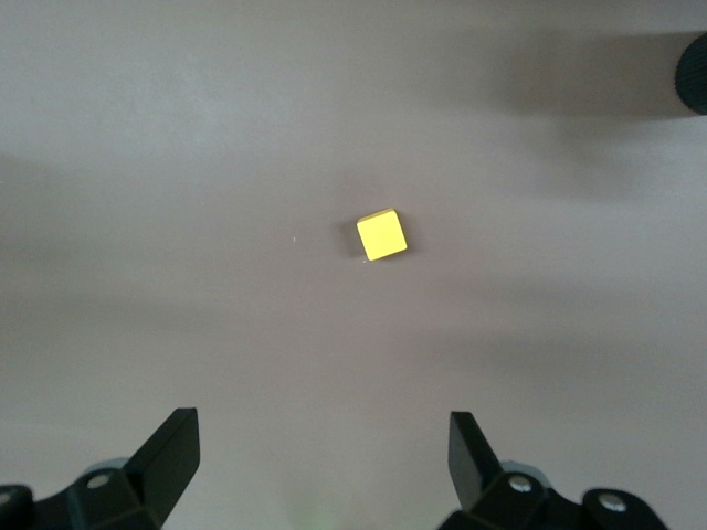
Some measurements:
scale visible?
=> no
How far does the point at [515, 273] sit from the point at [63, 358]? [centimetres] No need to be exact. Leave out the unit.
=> 66
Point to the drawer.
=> no drawer in this image
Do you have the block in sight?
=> yes
